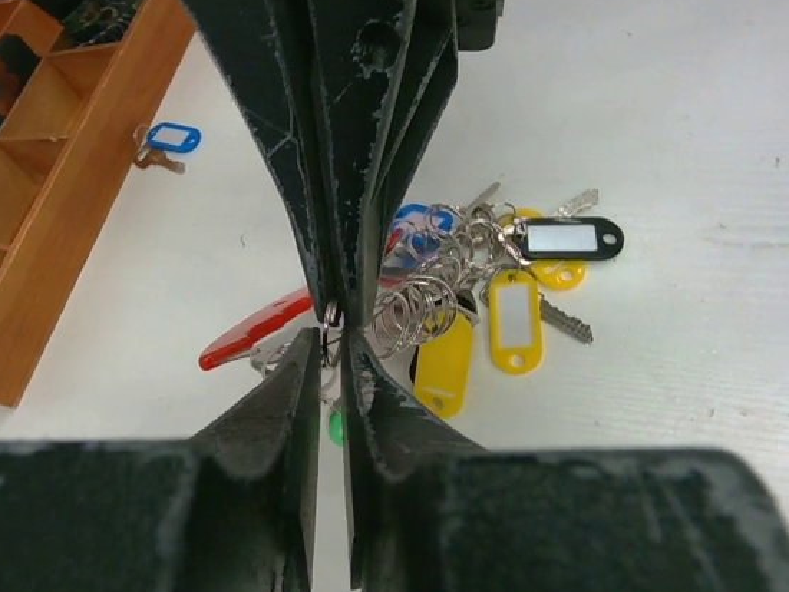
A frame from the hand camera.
distance from fingertips to the brown wooden compartment tray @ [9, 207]:
363 mm
